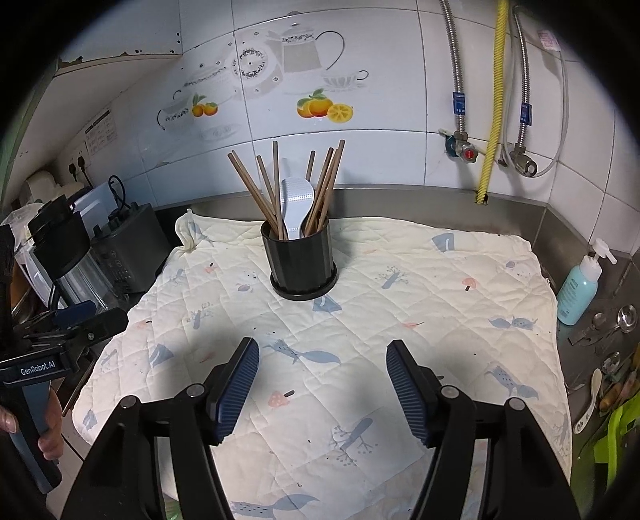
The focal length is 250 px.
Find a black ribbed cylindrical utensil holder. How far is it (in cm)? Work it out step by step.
Location: (303, 268)
Opposite edges: (269, 264), (332, 253)
Apparent span = √((332 − 269)² + (264 − 253)²) = 64 px
Physical span ≈ 9.4 cm
Depth = focal length × physical span / apparent span = 250 × 9.4 / 64 = 36.7 cm
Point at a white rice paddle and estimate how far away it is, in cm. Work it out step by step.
Location: (296, 192)
Opposite edges: (281, 208), (310, 209)
Apparent span = √((310 − 281)² + (209 − 208)²) = 29 px
Physical span ≈ 4.6 cm
Depth = focal length × physical span / apparent span = 250 × 4.6 / 29 = 39.7 cm
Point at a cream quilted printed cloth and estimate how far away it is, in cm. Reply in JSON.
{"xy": [323, 443], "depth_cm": 21.6}
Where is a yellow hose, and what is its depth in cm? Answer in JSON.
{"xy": [483, 183], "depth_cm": 37.3}
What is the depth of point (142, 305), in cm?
40.7
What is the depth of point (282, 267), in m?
0.35
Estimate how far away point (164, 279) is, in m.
0.47
